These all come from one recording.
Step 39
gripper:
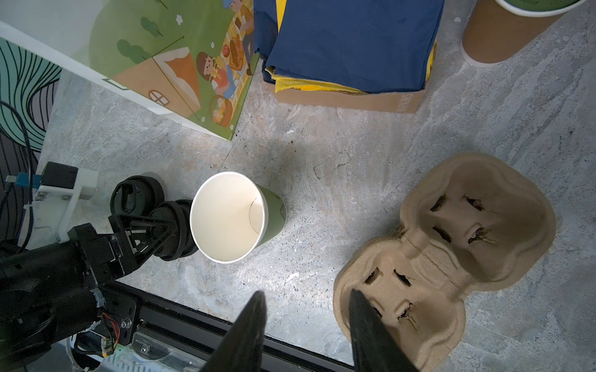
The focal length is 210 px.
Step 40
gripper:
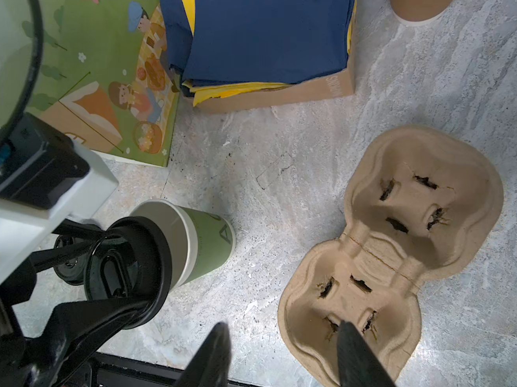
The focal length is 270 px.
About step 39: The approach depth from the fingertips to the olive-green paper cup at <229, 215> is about 169 millimetres.
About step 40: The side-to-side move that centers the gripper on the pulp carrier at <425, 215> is 133 millimetres right.
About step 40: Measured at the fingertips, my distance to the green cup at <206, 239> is 197 millimetres.
